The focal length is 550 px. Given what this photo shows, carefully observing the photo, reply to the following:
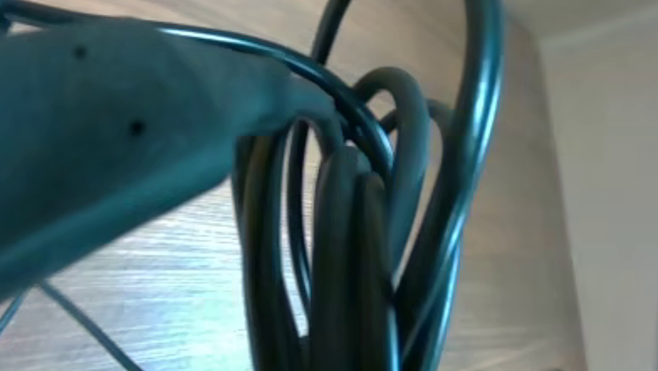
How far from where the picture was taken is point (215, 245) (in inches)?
13.84

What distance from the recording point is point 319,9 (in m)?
0.479

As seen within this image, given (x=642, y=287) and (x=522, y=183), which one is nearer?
(x=522, y=183)

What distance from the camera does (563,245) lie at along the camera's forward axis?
2.840 ft

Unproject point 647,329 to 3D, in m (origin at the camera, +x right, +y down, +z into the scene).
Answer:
(0.484, 0.219, 0.817)

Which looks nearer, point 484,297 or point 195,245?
point 195,245

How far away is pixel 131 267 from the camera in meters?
0.305

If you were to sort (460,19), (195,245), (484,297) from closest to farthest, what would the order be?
(195,245) → (484,297) → (460,19)

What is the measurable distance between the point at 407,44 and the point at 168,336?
403 mm

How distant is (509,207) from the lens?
0.725 metres

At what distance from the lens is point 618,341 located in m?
0.840

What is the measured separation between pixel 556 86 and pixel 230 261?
781 millimetres

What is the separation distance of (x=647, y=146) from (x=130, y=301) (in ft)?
2.699

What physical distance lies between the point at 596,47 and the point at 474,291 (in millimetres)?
546

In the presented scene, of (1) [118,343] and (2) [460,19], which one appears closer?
(1) [118,343]

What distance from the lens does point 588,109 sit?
0.905 metres

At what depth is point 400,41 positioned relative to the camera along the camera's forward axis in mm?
579

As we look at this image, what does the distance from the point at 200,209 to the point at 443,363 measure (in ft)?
1.026

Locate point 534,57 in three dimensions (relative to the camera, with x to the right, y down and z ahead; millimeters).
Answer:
(355, -220, 924)

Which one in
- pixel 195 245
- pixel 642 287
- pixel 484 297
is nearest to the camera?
pixel 195 245

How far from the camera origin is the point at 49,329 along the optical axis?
26.8cm

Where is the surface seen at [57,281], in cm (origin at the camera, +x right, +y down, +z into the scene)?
(-13.5, 4.8, 27.4)
